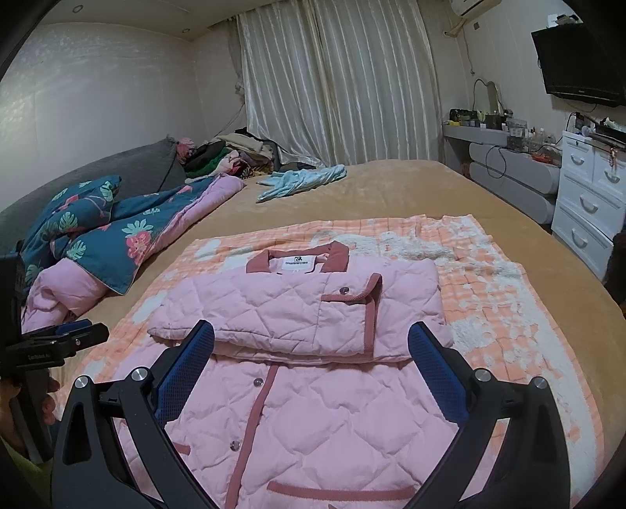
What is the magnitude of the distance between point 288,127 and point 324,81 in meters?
0.70

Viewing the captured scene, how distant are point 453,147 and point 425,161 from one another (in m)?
1.41

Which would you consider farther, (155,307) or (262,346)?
(155,307)

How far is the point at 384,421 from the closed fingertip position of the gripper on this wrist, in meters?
0.18

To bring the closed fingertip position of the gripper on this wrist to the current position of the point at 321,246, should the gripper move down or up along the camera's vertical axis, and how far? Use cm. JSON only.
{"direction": "up", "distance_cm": 6.2}

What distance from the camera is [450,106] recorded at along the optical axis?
6.853 ft

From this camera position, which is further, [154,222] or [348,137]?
[348,137]

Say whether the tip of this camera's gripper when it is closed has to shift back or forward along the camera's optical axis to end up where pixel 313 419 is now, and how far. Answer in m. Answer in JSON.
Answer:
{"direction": "forward", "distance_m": 0.099}

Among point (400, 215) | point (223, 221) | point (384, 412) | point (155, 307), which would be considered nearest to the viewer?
point (384, 412)

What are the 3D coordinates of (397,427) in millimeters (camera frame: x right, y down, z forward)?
(92, 182, 197)

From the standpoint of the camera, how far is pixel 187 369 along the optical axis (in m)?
0.08

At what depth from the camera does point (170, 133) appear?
202.4cm

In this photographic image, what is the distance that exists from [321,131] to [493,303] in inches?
103.29

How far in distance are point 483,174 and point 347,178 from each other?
1.30 m

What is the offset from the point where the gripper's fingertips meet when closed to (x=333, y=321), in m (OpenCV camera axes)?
(0.028, 0.049, 0.185)

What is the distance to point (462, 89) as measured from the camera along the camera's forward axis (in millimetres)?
1924

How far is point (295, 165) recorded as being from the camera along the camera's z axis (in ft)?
8.21

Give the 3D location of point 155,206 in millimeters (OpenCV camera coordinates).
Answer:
(-842, -272, 1081)

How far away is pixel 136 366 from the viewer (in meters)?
0.31

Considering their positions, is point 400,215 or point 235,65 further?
point 235,65

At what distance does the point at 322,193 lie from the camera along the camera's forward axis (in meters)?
1.11

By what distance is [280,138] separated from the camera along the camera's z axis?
2571mm

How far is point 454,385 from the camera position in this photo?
6.3cm

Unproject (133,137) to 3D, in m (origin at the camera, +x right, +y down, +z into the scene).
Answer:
(-1.638, -1.099, 1.546)

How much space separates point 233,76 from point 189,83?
0.61m

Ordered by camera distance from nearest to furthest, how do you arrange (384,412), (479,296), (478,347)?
(384,412) < (478,347) < (479,296)

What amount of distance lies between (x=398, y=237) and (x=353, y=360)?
393 millimetres
